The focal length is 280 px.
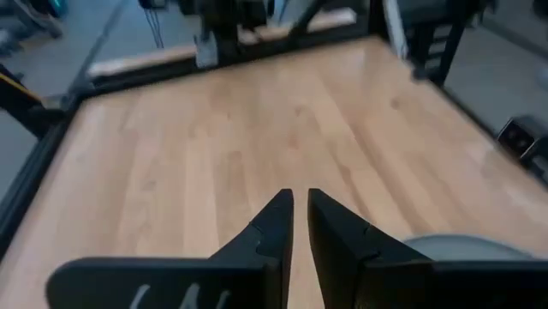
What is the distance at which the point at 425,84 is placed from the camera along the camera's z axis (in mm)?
529

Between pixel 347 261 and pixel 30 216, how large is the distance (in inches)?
21.42

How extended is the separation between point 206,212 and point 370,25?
0.59 m

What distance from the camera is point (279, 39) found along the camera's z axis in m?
0.69

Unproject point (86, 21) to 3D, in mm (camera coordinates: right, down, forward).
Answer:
(-2495, -1796, 3610)

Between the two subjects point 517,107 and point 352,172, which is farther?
point 517,107

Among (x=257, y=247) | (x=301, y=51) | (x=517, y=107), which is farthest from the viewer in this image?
(x=517, y=107)

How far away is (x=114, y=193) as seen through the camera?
0.44 meters

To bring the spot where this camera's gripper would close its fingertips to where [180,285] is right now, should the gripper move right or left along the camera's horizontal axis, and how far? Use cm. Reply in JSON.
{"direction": "left", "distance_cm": 2.2}

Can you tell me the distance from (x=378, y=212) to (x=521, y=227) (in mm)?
164

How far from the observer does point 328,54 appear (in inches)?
25.59

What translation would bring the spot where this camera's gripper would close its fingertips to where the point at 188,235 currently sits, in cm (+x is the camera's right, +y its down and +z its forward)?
(-12.8, 8.6, 26.3)

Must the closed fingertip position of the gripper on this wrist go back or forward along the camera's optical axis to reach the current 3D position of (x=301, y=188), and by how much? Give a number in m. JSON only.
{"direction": "forward", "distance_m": 0.293}

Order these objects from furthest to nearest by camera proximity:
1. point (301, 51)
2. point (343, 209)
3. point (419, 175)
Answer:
point (301, 51) → point (419, 175) → point (343, 209)

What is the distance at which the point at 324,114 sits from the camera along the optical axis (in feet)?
1.67

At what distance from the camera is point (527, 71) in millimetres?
1725

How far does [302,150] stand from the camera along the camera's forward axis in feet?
1.48

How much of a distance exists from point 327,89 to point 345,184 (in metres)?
0.24

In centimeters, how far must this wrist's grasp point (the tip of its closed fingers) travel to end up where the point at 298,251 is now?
25.1

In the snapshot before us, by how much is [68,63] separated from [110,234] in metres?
3.24

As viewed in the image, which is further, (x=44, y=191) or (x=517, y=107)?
(x=517, y=107)

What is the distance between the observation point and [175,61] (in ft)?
2.29

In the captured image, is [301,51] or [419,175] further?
[301,51]

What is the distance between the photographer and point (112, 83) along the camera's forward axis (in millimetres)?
656

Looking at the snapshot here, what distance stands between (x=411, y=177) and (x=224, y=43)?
0.50 m

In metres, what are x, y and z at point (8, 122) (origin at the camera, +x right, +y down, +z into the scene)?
(-2.135, -0.282, 2.192)

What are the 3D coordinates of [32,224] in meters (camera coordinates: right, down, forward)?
(-0.372, 0.102, 0.419)
